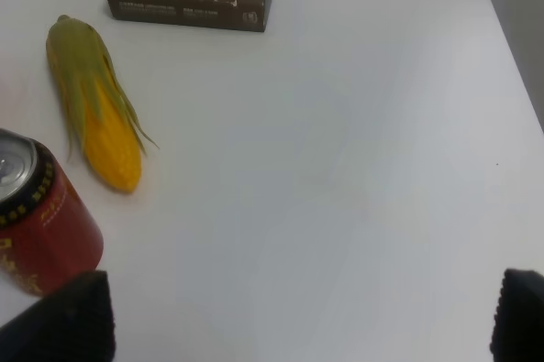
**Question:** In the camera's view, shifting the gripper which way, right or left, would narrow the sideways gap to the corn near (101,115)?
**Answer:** left

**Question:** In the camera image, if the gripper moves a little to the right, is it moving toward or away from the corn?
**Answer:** away from

